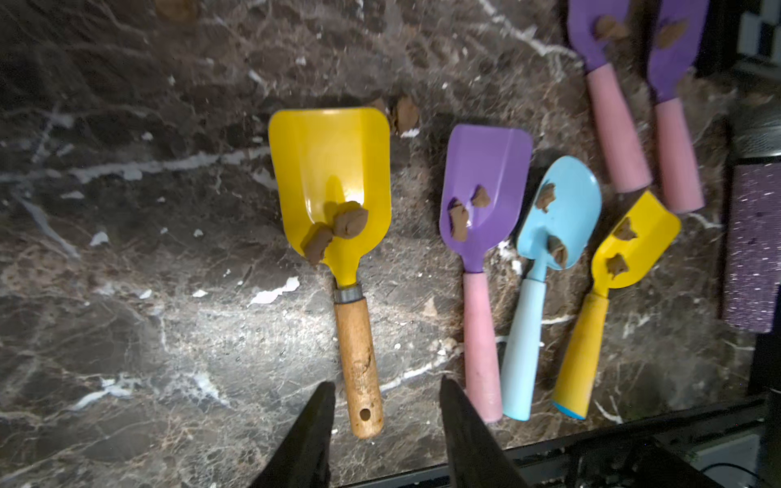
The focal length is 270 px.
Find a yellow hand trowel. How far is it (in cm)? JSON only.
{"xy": [644, 234], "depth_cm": 26.2}
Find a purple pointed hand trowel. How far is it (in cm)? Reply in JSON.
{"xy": [489, 153], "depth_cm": 19.9}
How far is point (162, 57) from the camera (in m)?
0.146
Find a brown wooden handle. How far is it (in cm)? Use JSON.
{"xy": [356, 346], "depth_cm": 17.2}
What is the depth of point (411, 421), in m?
0.217
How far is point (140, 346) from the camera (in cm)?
15.5
